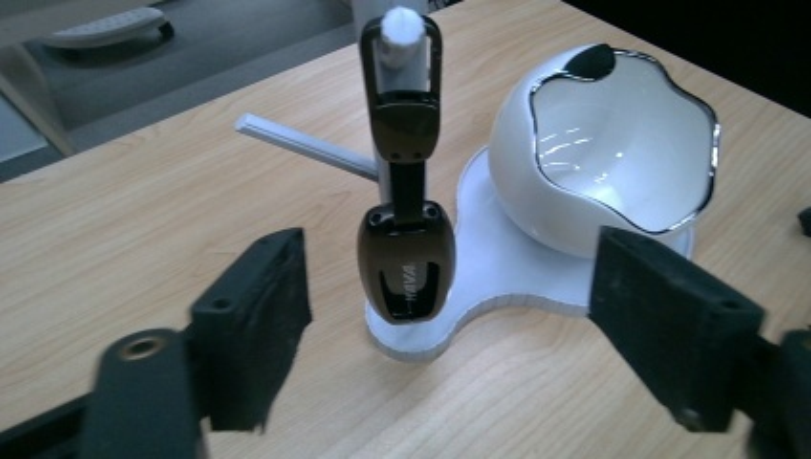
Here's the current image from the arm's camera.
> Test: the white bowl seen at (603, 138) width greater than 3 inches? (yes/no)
Yes.
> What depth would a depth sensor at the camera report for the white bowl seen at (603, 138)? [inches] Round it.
About 12 inches.
